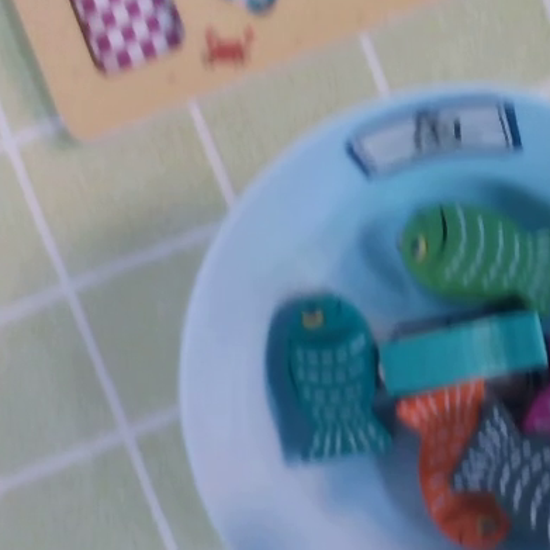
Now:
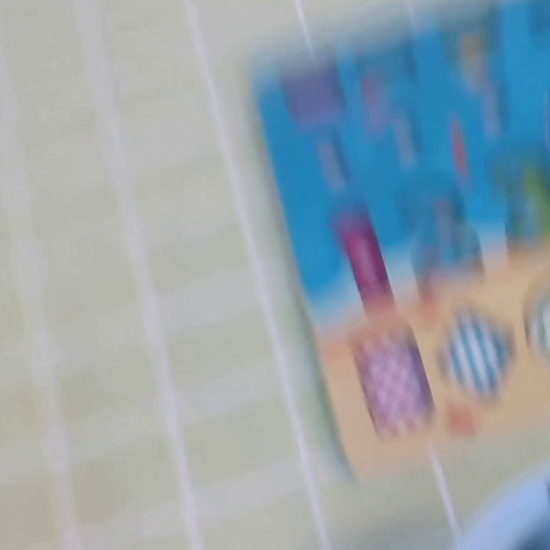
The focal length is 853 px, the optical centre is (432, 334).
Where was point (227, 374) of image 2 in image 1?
out of view
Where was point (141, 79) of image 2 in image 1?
out of view
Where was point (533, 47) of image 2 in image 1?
out of view
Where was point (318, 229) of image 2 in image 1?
out of view
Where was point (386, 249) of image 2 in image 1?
out of view
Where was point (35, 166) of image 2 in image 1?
out of view
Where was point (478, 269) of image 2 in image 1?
out of view
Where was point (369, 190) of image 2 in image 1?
out of view
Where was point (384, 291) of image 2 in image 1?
out of view
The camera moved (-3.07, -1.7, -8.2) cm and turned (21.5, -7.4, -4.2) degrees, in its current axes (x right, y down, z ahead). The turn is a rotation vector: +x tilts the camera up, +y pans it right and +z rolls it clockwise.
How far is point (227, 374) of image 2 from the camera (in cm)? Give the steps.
In image 1: out of view, so can't triangulate
Depth ≈ 34.9 cm
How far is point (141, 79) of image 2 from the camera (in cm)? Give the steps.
In image 1: out of view, so can't triangulate
Depth ≈ 40.2 cm
